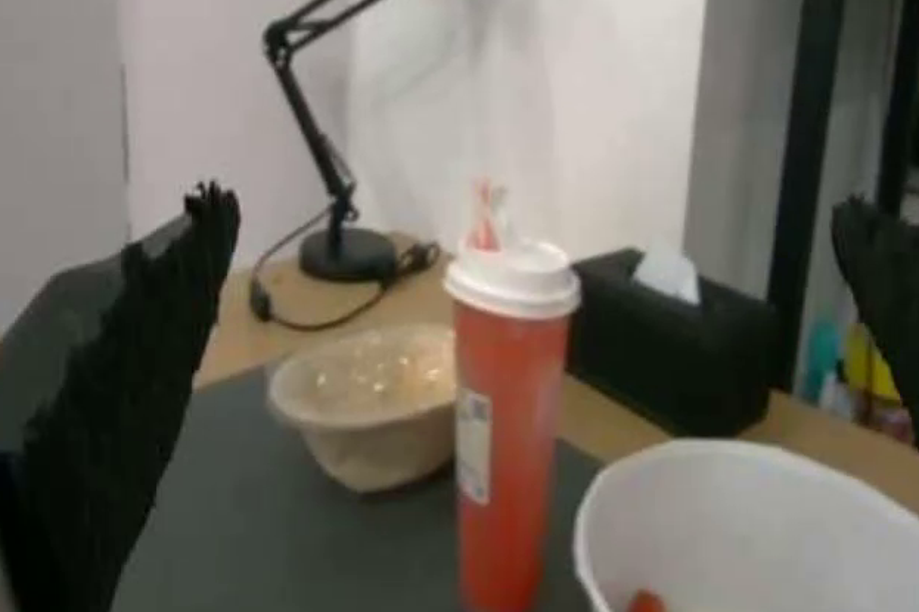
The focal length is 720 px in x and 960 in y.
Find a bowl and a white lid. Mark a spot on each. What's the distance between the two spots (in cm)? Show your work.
Bowl: at (384, 373), depth ≈ 69.0 cm
White lid: at (527, 280), depth ≈ 44.8 cm
Gap across the image ≈ 14.7 cm
Depth gap = 69.0 − 44.8 = 24.2 cm
Distance = √(gap across the image² + depth gap²) = √(14.7² + 24.2²) = 28.3 cm
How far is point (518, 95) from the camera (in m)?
1.081
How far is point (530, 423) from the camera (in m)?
0.463
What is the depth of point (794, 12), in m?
1.032
